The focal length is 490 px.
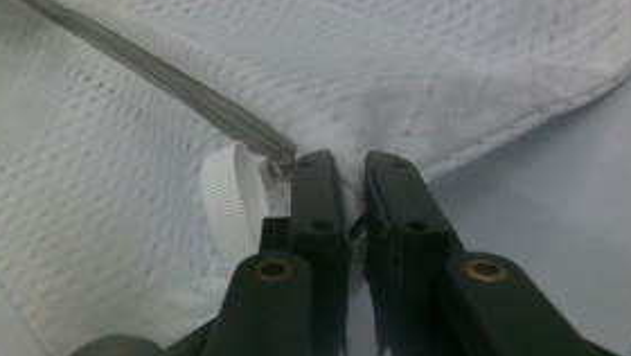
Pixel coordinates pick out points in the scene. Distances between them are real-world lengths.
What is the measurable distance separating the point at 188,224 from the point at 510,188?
108mm

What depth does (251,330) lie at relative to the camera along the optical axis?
0.195ft

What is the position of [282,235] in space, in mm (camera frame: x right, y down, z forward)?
(-6, 10, 87)

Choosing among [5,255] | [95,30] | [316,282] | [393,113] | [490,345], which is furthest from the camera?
[95,30]

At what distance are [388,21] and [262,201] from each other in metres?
0.103

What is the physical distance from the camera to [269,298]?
65mm

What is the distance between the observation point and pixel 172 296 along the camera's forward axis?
15.4cm

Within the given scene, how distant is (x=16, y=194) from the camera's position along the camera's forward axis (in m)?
0.182

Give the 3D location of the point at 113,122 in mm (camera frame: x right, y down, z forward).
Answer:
(-79, -22, 190)

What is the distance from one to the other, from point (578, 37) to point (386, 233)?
13.7cm

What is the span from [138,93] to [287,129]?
8.3cm

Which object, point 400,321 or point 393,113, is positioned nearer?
point 400,321

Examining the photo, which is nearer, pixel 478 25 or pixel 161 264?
pixel 161 264

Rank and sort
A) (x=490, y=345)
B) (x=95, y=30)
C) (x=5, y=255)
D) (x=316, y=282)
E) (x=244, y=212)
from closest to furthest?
(x=490, y=345)
(x=316, y=282)
(x=244, y=212)
(x=5, y=255)
(x=95, y=30)

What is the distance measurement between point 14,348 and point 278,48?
13.8cm

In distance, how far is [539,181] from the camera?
16.2 cm

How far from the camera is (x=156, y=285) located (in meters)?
0.159

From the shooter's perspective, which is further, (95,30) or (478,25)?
(95,30)

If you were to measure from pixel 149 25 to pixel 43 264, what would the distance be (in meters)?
0.101

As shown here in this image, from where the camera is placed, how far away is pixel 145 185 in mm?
176

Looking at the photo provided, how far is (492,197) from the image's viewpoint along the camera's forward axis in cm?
16.3

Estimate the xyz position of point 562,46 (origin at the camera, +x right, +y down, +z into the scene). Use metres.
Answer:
(0.088, -0.047, 0.175)

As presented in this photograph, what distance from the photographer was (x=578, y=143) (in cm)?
16.5
